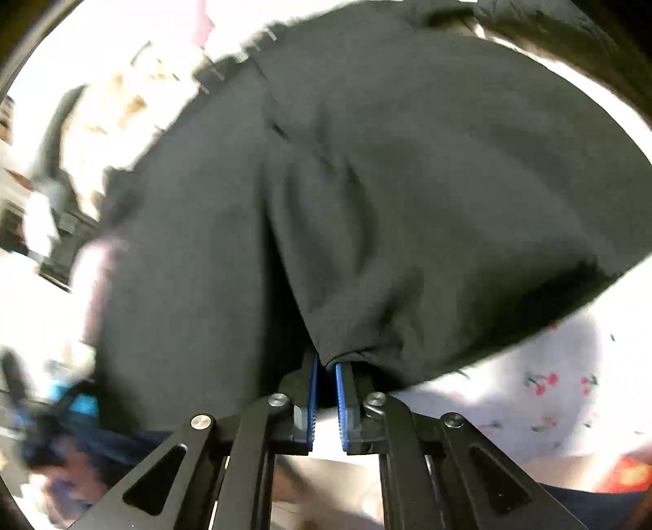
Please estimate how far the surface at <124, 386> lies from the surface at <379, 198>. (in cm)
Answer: 25.5cm
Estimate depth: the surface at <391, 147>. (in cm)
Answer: 12.6cm
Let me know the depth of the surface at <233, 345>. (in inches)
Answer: 5.1in
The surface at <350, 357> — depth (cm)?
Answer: 9.8cm
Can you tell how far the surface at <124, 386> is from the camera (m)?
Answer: 0.160m
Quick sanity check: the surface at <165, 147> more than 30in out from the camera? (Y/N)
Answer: N
